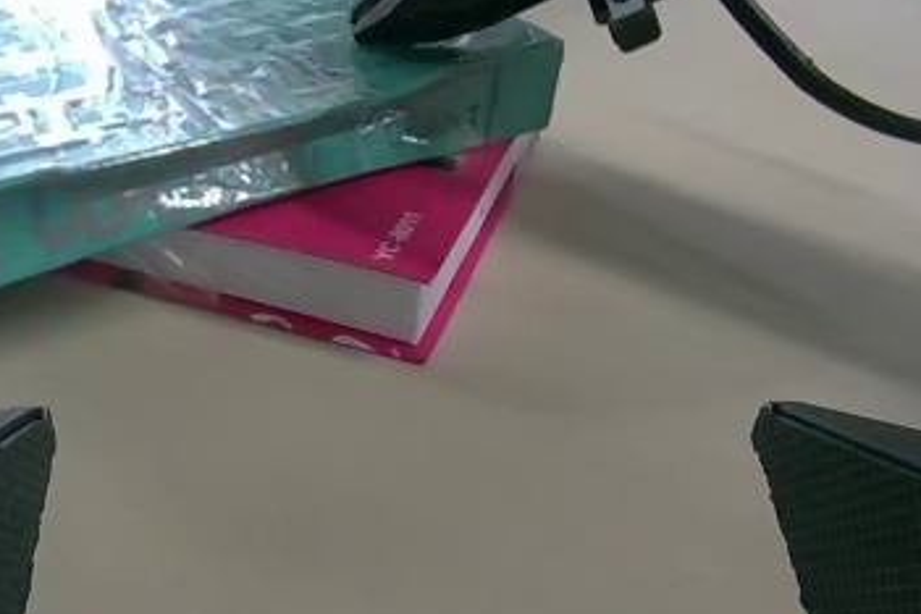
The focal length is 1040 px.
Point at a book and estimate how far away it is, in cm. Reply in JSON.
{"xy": [360, 263], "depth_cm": 27.4}
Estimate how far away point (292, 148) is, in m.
0.29
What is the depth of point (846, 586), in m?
0.09
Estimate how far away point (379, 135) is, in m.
0.31
